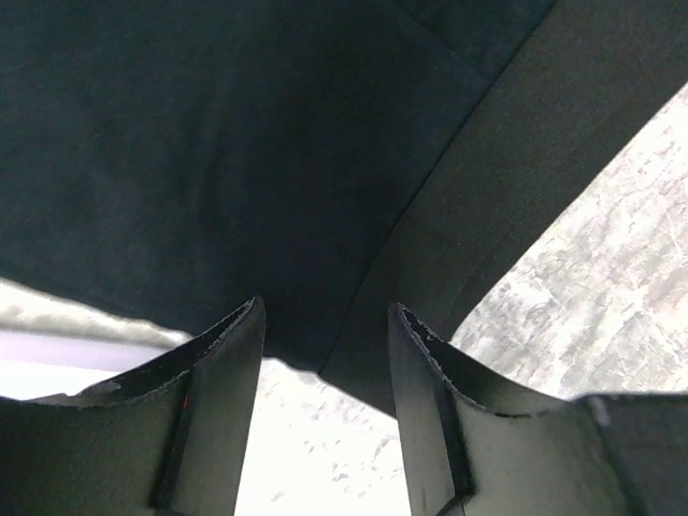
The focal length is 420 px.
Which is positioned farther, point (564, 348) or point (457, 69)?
point (564, 348)

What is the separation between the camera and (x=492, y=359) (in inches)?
7.02

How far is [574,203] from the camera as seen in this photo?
15.0 centimetres

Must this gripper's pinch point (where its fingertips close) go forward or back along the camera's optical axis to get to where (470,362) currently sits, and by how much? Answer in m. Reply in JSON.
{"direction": "back", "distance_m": 0.058}

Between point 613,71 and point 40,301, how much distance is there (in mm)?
206

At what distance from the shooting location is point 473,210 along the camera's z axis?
146 mm

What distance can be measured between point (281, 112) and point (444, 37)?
5.2 cm

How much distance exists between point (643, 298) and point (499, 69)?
117mm

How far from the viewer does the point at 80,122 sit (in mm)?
119

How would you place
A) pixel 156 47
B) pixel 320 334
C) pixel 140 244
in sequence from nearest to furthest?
pixel 156 47 → pixel 140 244 → pixel 320 334

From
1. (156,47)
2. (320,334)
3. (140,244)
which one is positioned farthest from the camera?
(320,334)

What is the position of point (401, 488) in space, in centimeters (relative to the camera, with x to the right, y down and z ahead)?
(3.0, 11.4, 20.9)

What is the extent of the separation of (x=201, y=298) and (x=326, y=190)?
5.8 centimetres

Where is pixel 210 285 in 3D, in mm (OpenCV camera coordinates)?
(-46, 9, 146)

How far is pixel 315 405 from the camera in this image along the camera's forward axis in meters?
0.18

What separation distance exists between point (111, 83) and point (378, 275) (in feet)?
0.33

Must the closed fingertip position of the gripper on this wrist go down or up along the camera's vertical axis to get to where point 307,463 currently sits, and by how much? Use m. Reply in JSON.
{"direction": "down", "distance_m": 0.077}

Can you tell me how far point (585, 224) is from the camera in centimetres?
15.5

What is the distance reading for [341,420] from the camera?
0.606 feet

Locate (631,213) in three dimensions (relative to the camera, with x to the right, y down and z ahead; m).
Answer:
(0.107, -0.018, 0.155)

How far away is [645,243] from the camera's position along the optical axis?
6.34 inches

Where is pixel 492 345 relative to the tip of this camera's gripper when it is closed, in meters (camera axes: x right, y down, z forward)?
(0.069, 0.018, 0.026)

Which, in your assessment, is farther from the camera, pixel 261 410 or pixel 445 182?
pixel 261 410

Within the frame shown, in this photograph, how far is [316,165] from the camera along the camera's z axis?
13.3 centimetres

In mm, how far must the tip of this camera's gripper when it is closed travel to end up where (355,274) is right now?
17

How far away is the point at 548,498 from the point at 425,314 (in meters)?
0.12
